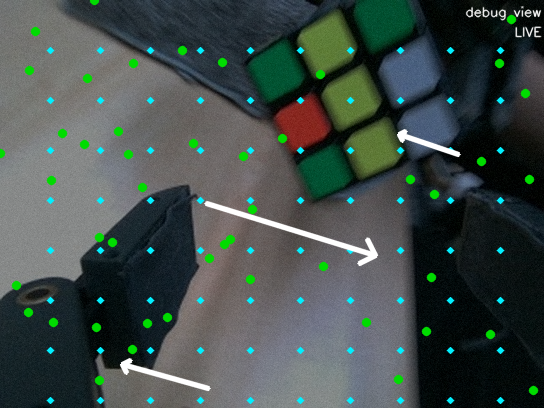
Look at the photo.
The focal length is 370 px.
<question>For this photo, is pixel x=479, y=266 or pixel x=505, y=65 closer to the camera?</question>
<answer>Pixel x=479, y=266</answer>
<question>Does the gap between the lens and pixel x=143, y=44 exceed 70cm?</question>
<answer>No</answer>
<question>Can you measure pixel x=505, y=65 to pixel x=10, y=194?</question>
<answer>24.9cm</answer>
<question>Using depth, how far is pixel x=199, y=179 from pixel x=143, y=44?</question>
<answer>12.1cm</answer>
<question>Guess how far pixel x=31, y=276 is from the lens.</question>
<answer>15.3cm</answer>
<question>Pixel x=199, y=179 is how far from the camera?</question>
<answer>22.2cm</answer>
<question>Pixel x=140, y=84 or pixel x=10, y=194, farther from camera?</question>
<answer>Pixel x=140, y=84</answer>
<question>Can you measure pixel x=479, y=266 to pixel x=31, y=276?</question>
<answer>16.3cm</answer>
